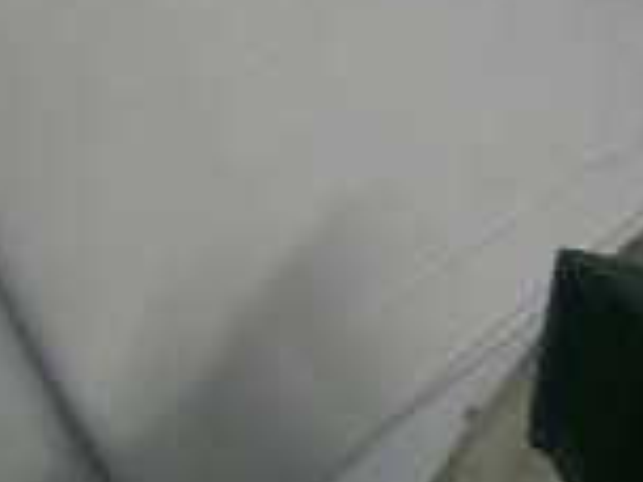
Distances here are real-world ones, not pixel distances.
Input: How far off is point (179,205) from point (319,124)?
Output: 1.1 inches
Input: point (509,116) further from lens than point (598,289)
Output: Yes
Input: I want to know how far point (374,361) is from the camera.
Output: 5.1 inches
Input: What's the distance from my viewpoint to point (319,124)?
Output: 5.4 inches
Input: Point (530,247) vs point (179,205), which is nearer the lens?
Output: Point (179,205)
Input: How far is point (353,285) from me, looking through this camera?
Output: 5.2 inches
